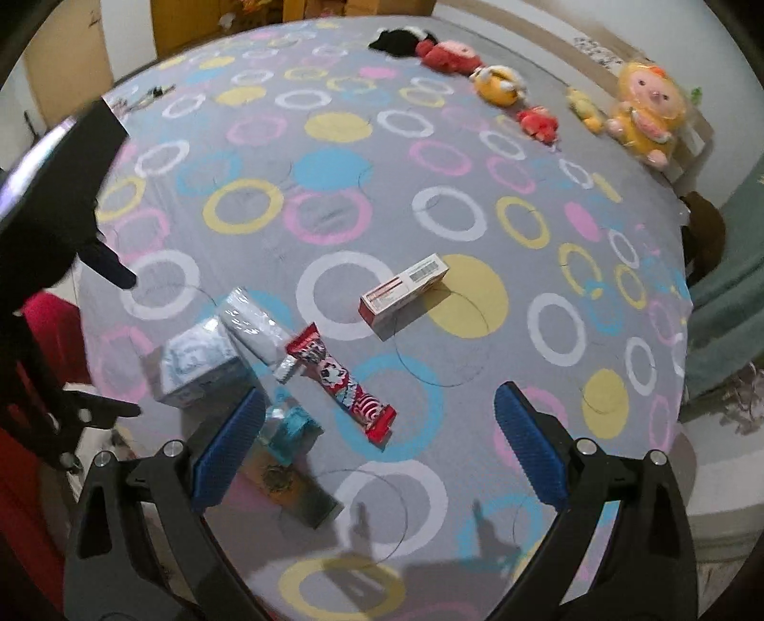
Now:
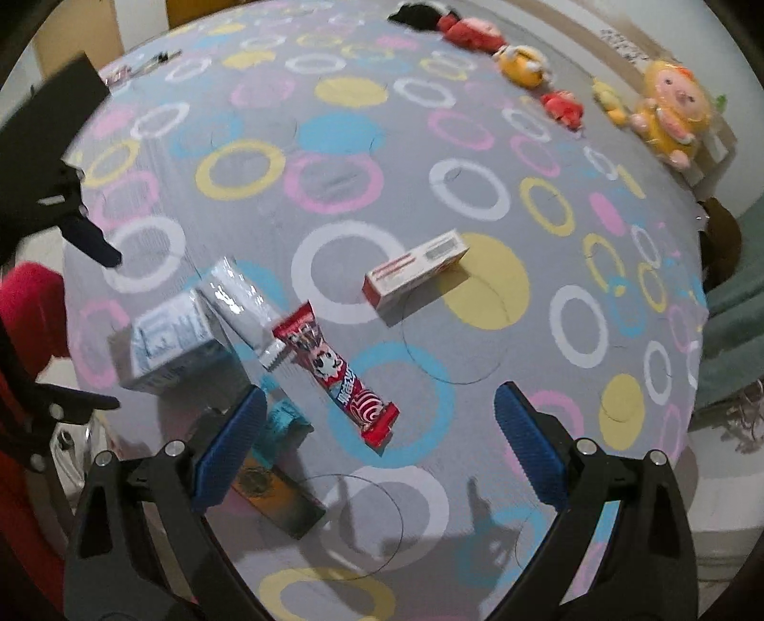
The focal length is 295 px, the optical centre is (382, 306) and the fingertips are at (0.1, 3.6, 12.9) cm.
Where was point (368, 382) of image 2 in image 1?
[368, 388]
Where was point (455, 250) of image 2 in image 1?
[437, 271]
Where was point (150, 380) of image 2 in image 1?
[181, 394]
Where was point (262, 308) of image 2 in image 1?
[274, 330]
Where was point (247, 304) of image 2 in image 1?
[261, 327]
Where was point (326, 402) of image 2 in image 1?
[333, 407]
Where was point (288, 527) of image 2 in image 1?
[305, 519]
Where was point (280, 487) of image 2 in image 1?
[297, 483]
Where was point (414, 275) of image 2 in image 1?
[403, 295]
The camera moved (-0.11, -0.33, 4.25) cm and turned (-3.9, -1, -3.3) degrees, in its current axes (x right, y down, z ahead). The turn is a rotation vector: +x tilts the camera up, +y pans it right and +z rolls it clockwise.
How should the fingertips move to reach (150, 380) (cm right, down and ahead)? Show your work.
In image 1: (181, 394)
Lens distortion: too large to triangulate
Depth ≈ 15.2 cm
Right of the camera ≈ -16.1 cm
Down from the camera ≈ 5.1 cm
Offset = (right, down, depth) - fingertips = (-16.1, 5.1, 15.2) - (0.1, 3.6, 12.9) = (-16.2, 1.5, 2.3) cm
If I closed now, would that point be between the fingertips? no
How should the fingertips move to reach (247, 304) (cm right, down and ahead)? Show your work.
In image 1: (261, 327)
Lens distortion: small
Corrected for the turn = (261, 327) rotated by (3.9, 1, 3.3) degrees = (267, 300)
Parallax in x = 267 - 247 = 20 px
Pixels from centre = 267 - 382 = -115 px
Depth = (focal length × move right - pixels from centre × move ahead) / parallax = (295 × (-0.11) - (-115) × 4.25) / 20 = (-32.45 - (-488.75)) / 20 = 456.3 / 20 = 22.8 cm
Right of the camera ≈ -11.3 cm
Down from the camera ≈ -0.2 cm
Offset = (right, down, depth) - fingertips = (-11.3, -0.2, 22.8) - (0.1, 3.6, 12.9) = (-11.4, -3.8, 9.9) cm
If I closed now, would that point be between the fingertips? no
